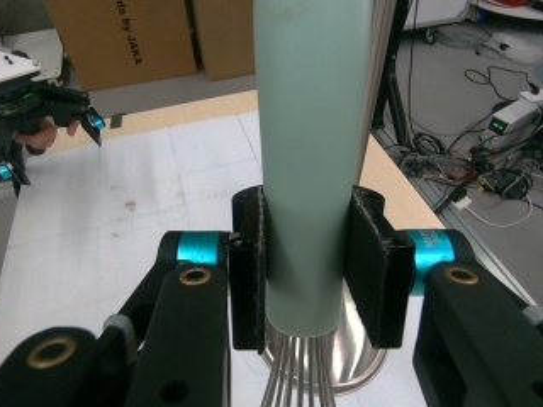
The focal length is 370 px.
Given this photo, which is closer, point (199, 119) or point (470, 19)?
point (199, 119)

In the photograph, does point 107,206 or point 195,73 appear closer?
point 107,206

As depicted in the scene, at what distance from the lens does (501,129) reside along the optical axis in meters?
1.461

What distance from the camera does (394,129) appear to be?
161.5 centimetres

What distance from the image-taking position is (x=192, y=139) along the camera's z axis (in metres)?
0.642

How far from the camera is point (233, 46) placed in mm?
1958

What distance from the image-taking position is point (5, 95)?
409mm

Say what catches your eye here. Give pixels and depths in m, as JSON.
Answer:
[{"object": "handle", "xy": [313, 160], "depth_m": 0.079}]

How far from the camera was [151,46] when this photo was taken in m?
1.941

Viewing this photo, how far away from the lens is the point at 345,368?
374 mm

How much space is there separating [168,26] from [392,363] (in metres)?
1.980

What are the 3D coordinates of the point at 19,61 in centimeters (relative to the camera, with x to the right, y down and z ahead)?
(-28.1, -15.8, 40.3)

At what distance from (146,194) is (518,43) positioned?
2.492m

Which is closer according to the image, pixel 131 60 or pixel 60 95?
pixel 60 95

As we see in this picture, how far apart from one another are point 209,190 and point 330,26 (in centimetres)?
49.7

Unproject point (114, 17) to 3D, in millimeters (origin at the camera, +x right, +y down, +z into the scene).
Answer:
(-770, -912, 1786)

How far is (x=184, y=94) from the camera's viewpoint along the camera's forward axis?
1.985 metres

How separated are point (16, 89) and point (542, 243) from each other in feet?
4.931
